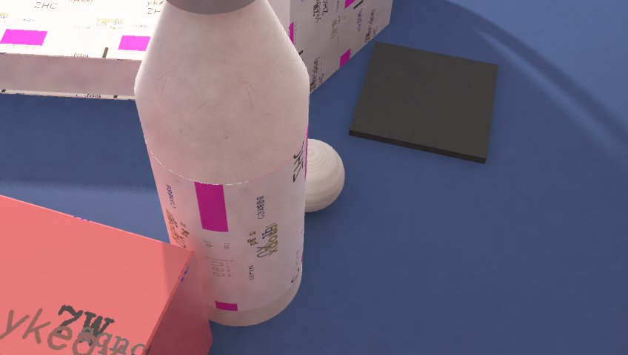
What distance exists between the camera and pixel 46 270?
225 millimetres

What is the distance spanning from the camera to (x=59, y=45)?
35.5 centimetres

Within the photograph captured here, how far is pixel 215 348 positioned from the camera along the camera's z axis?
0.290 meters

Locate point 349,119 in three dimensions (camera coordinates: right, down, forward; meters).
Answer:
(0.020, -0.032, 0.372)

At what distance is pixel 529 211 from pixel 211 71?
20.7cm

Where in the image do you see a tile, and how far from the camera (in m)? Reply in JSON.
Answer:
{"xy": [426, 102], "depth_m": 0.376}

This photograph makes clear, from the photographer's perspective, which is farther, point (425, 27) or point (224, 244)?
point (425, 27)

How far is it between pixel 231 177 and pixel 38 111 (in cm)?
20.2

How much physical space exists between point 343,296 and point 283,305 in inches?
1.12

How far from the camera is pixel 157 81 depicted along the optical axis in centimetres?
19.8

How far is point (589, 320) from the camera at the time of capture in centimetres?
30.4

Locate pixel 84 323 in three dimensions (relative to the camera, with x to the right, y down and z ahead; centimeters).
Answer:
(-7.2, 4.6, 21.4)

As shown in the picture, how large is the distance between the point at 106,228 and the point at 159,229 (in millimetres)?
90

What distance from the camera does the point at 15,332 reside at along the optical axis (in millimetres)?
211

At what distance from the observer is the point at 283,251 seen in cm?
26.2

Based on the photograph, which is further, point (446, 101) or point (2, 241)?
point (446, 101)

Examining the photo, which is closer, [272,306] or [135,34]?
[272,306]

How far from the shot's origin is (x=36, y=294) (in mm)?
219
